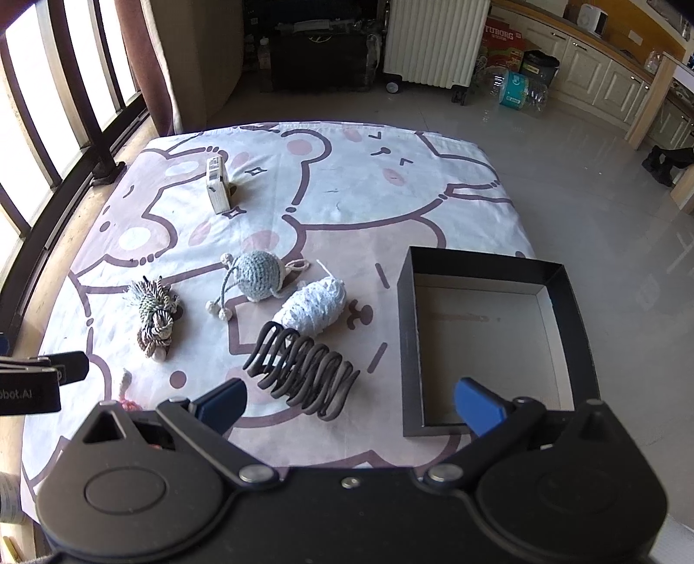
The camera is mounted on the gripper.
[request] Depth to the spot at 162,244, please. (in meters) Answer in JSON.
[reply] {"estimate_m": 0.389}
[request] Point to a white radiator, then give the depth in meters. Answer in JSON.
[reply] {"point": [433, 41], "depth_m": 0.853}
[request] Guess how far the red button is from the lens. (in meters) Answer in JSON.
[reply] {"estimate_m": null}
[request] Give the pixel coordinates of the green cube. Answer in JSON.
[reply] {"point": null}
